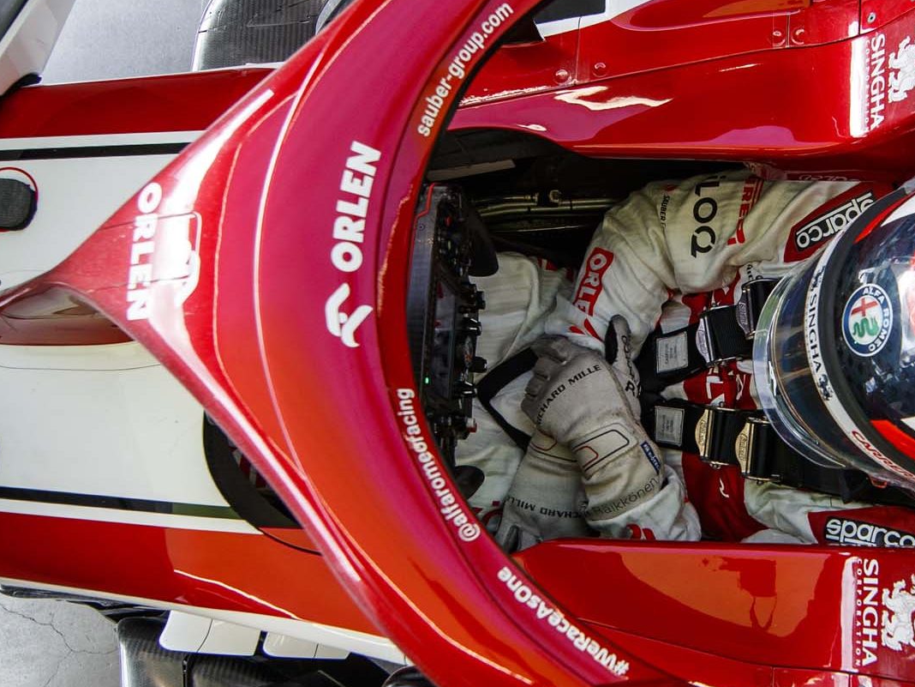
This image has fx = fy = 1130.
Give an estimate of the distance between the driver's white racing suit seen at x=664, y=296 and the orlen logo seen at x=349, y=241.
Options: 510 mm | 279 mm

510 mm

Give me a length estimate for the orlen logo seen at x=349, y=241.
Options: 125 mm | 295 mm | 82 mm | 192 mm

125 mm

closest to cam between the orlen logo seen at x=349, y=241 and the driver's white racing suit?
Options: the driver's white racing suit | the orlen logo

the orlen logo

